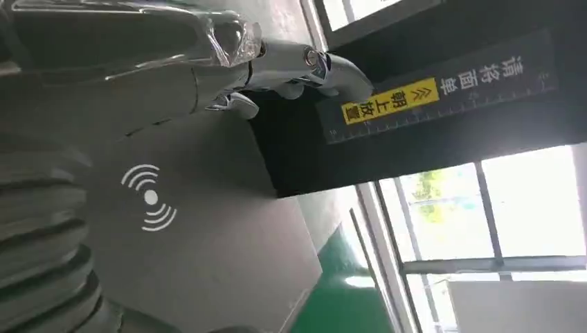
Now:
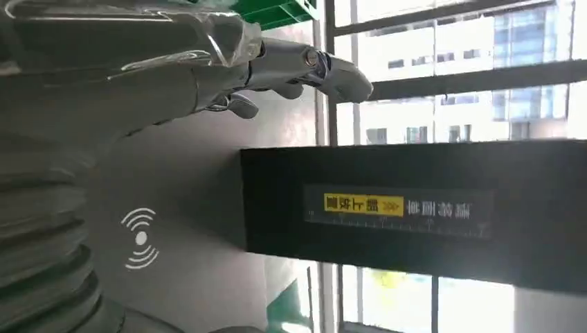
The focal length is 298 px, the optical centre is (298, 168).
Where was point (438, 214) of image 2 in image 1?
[482, 81]
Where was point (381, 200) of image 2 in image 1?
[408, 91]
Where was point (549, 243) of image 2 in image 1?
out of view
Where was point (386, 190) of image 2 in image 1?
[412, 76]
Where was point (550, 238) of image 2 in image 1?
out of view
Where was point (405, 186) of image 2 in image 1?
[433, 63]
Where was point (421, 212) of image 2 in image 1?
[460, 87]
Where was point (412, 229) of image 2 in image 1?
[453, 111]
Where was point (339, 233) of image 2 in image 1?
[370, 144]
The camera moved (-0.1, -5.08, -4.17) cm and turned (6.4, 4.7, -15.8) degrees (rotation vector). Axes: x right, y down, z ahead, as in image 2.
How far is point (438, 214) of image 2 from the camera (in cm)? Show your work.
In image 1: (482, 81)
Lens distortion: small
Without the rotation = (482, 81) rotated by (-6.4, -4.7, 15.8) degrees = (458, 165)
Disparity in y = 165 − 214 = -49 px
Pixels from centre = 165 − 168 = -3 px
Depth = (focal length × move down − pixels from centre × move ahead) / disparity = (298 × (-5.08) − (-3) × (-4.17)) / (-49) = (-1513.84 − 12.51) / (-49) = -1526.35 / (-49) = 31.1 cm
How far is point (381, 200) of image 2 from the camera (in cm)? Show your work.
In image 1: (408, 91)
Lens distortion: small
Without the rotation = (408, 91) rotated by (-6.4, -4.7, 15.8) degrees = (391, 155)
Disparity in y = 155 − 200 = -45 px
Pixels from centre = 155 − 168 = -13 px
Depth = (focal length × move down − pixels from centre × move ahead) / disparity = (298 × (-5.08) − (-13) × (-4.17)) / (-45) = (-1513.84 − 54.21) / (-45) = -1568.05 / (-45) = 34.8 cm
